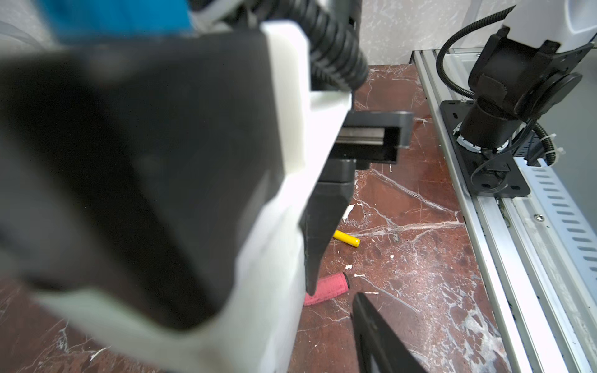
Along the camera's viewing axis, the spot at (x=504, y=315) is 22 centimeters out.
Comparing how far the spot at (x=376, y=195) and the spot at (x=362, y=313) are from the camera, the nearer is the spot at (x=362, y=313).
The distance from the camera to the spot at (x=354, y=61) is 6 centimeters.
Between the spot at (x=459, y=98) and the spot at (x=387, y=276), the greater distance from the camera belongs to the spot at (x=459, y=98).
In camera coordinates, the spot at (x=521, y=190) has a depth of 28 centimeters.
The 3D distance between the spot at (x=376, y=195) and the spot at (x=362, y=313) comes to 25 centimeters.
